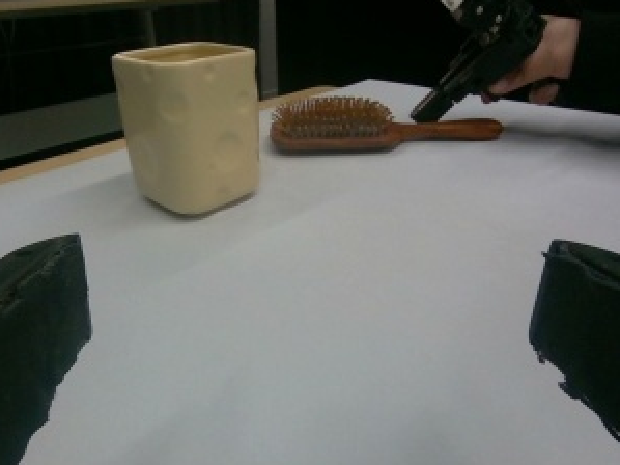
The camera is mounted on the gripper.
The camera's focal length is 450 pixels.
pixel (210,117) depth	30.0 centimeters.
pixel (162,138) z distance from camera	29.7 centimeters.
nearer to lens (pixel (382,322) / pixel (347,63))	Pixel (382,322).
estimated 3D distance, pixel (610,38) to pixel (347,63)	115.1 centimeters.
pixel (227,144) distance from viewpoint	31.9 centimeters.
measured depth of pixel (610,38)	41.8 centimeters.
